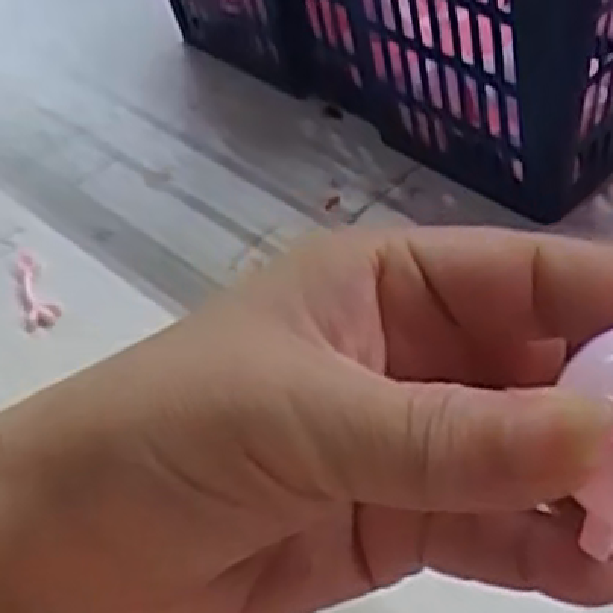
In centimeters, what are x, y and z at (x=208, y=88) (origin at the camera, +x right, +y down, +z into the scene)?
(-3.8, -8.5, 42.1)

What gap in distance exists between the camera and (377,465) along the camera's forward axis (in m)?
0.17

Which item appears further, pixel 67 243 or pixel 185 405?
pixel 67 243

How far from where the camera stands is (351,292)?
199mm

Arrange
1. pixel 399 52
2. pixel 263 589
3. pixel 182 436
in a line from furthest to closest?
pixel 399 52
pixel 263 589
pixel 182 436

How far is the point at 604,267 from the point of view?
188 mm

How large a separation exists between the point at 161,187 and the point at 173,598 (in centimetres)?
21.7

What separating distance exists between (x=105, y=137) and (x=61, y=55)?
6.1 cm

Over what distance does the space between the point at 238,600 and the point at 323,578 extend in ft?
0.06

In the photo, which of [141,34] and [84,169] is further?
[141,34]

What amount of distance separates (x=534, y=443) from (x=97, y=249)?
23.8 cm

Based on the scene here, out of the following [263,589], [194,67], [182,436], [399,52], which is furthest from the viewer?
[194,67]

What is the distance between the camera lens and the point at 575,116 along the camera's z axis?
0.32 meters

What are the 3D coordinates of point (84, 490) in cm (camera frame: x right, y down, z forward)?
(-3.7, 3.1, 18.6)

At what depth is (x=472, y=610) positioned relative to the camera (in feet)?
0.84

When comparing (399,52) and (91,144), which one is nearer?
(399,52)

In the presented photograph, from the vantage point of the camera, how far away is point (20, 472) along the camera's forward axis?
0.630 feet

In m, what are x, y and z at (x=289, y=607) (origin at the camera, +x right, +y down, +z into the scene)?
(-0.003, 0.059, 0.214)

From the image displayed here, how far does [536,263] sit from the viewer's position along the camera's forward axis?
193 millimetres

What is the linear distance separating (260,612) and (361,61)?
8.67 inches

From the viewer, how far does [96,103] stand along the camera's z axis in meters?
0.42

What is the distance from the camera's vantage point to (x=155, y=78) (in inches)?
16.63

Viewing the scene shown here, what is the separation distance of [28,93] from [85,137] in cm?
4.4
